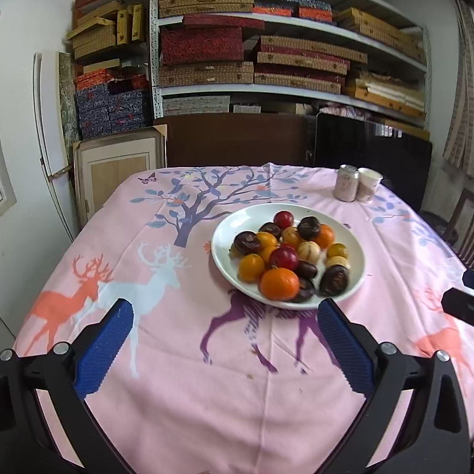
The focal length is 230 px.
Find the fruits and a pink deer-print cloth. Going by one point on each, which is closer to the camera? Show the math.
Fruits: pixel (287, 254), depth ≈ 28.9 cm
Pink deer-print cloth: pixel (191, 401), depth ≈ 18.9 cm
Comparison: 18.9 < 28.9
Closer: pink deer-print cloth
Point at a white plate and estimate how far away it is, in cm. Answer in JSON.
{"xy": [221, 250], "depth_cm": 36.0}
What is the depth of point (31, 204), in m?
0.924
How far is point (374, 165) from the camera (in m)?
1.135
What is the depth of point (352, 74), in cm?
103.0
